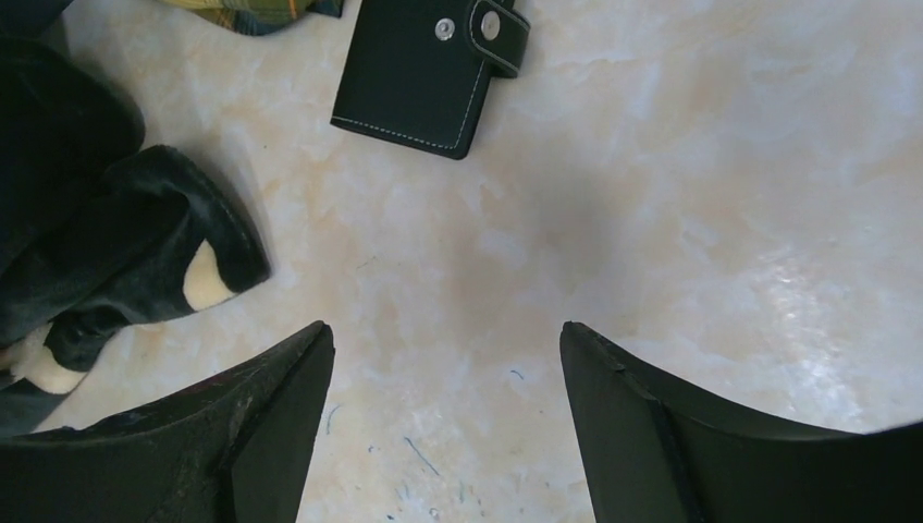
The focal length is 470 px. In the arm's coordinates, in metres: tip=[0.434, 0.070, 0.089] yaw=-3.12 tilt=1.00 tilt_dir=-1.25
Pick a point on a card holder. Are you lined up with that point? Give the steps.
Card holder: at (431, 49)
Going straight down, the gripper lands at: (516, 319)
Offset right in the picture ≈ -0.031 m
Offset up in the picture ≈ 0.121 m
Picture right, in the arm's axes = (cos(yaw), sin(yaw)) = (cos(-3.12), sin(-3.12)) = (-1.000, -0.022)
Picture up, in the arm's axes = (-sin(yaw), cos(yaw)) = (0.022, -1.000)
Move = offset right × picture right + offset up × picture up = -0.031 × (-1.000, -0.022) + 0.121 × (0.022, -1.000) = (0.034, -0.120) m
New position = tip + move = (0.434, 0.070) + (0.034, -0.120) = (0.468, -0.050) m
Distance to move = √(0.034² + (-0.120)²) = 0.125 m
Lined up (within 0.02 m)? 0.125 ≥ 0.02, so no
